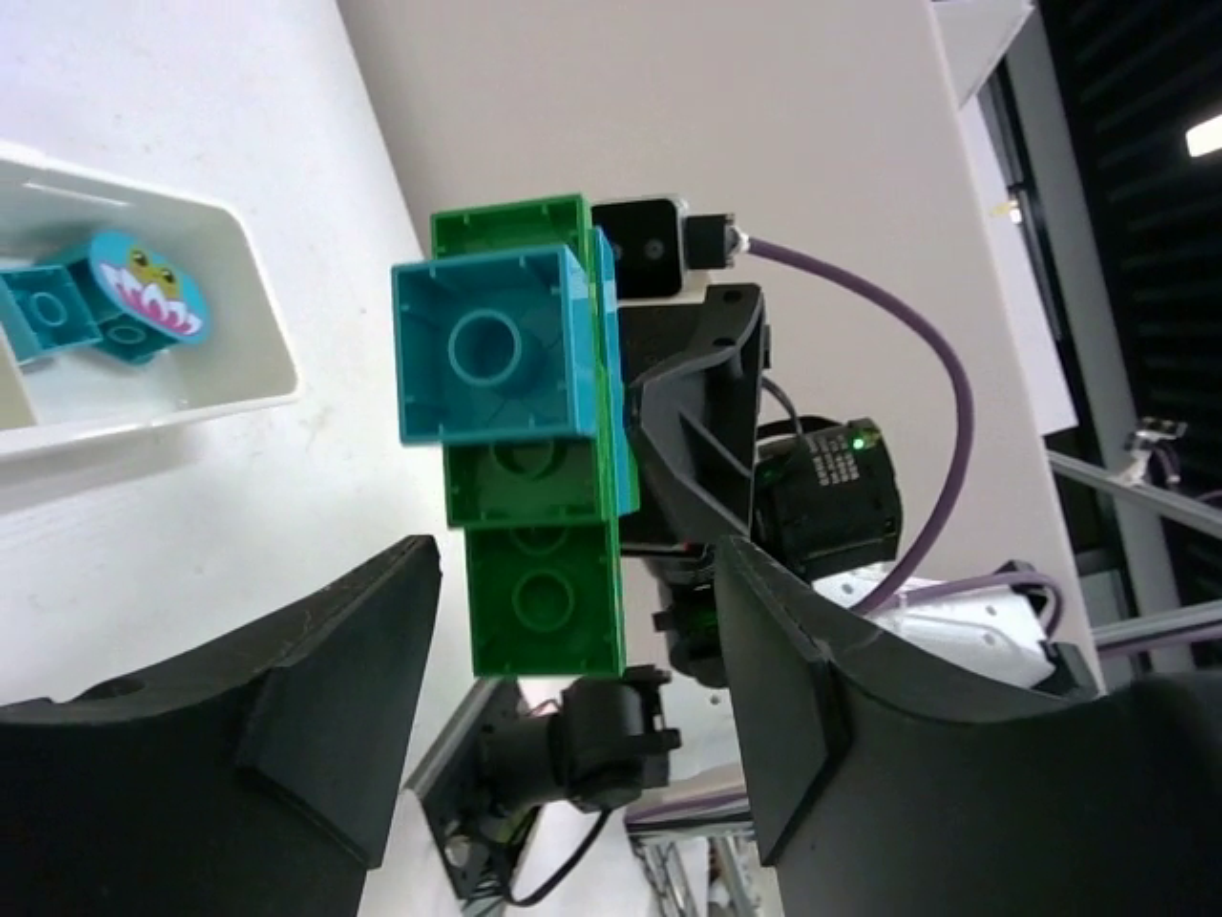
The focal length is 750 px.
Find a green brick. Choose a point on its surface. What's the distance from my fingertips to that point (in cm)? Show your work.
Where the fingertips would meet: pixel (585, 550), depth: about 14.9 cm
Green brick: pixel (545, 597), depth: about 15.0 cm
Ahead = object depth - fingertip depth = 15.0 - 14.9 = 0.1 cm
Right of the fingertips: about -0.8 cm
Down from the fingertips: about 0.9 cm
Distance = sqrt(ahead^2 + right^2 + down^2) = sqrt(0.1^2 + (-0.8)^2 + 0.9^2) = 1.2 cm
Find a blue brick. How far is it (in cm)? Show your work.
Location: (44, 314)
Opposite edges: (33, 269), (56, 350)
Size in the image = sqrt((56 - 33)^2 + (350 - 269)^2) = 84 px
Physical size: about 3.1 cm
Distance from the camera = focal length * physical size / size in the image = 750 * 3.1 / 84 = 27.7 cm
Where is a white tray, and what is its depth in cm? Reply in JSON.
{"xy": [69, 400], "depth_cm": 30.3}
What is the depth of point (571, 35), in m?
0.740
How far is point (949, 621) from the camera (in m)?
0.417
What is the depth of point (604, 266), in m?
0.167
